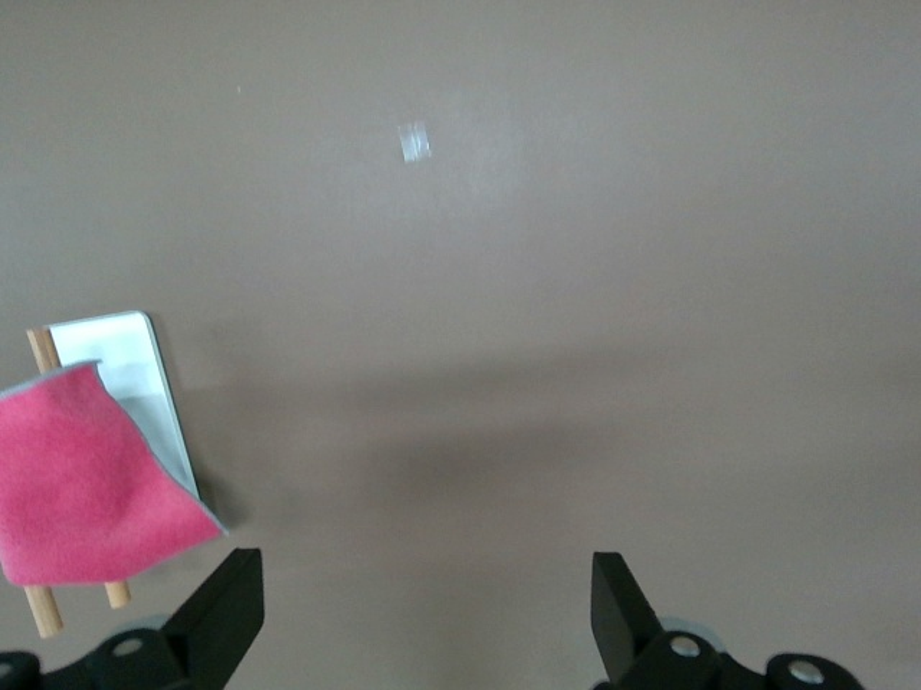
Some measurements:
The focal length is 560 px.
Where does the cloth at column 94, row 511 sit laterally compared with the fingertips? (in cm) Count left as positive.
Answer: 29.3
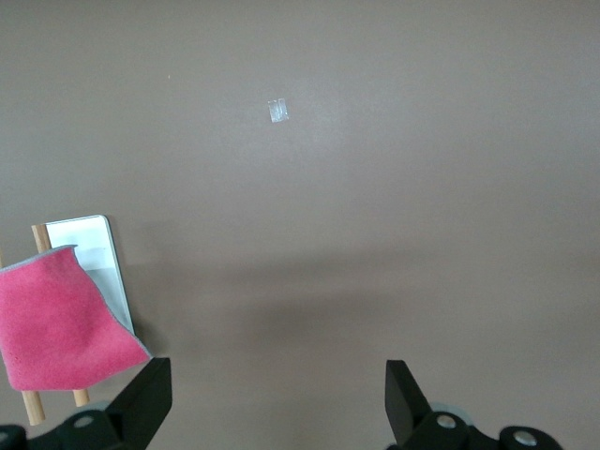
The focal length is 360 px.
Where does the cloth at column 63, row 341 sit laterally compared with the fingertips? (in cm) Positive means left.
Answer: 29.2
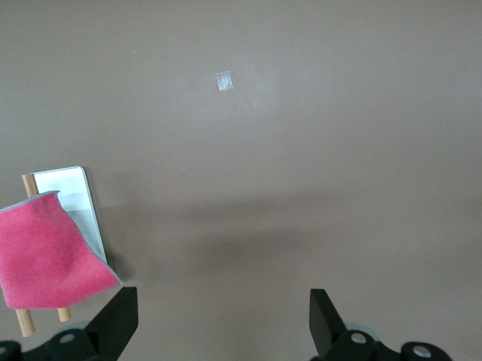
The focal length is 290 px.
Where does the cloth at column 50, row 270 sit laterally compared with the fingertips? (in cm) Positive means left.
Answer: 28.9
